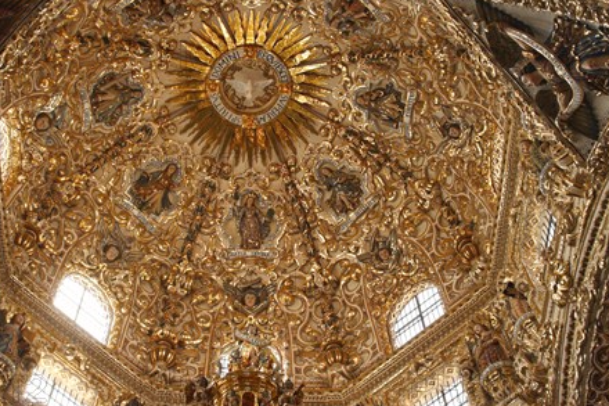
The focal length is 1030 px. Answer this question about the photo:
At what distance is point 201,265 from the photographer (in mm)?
22574

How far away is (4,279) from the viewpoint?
19.1 meters

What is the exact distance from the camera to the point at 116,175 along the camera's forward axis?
72.7 feet

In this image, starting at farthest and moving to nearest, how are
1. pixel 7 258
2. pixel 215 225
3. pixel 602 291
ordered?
pixel 215 225
pixel 7 258
pixel 602 291

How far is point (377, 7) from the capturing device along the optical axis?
20.4 metres

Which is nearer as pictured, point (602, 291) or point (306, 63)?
point (602, 291)

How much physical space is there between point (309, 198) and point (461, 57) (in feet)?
17.8

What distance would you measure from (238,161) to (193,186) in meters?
1.19

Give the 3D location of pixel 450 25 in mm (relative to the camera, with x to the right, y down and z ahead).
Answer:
(2415, -2932, 17128)

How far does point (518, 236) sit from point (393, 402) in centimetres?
403

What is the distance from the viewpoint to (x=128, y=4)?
20.4 meters

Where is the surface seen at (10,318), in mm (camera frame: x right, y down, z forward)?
(-5375, 2100, 18638)

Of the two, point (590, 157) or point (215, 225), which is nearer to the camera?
point (590, 157)

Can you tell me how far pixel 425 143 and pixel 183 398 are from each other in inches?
283

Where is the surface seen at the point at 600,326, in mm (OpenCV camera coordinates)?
(4489, 1873, 15797)

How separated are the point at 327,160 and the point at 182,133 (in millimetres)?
3285

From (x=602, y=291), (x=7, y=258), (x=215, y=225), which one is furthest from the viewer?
(x=215, y=225)

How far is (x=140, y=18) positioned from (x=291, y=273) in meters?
6.36

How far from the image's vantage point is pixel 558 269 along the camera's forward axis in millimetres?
16439

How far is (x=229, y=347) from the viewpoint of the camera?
21.4 metres

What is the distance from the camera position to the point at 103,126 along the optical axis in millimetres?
21669

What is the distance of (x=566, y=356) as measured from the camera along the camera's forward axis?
53.1 feet
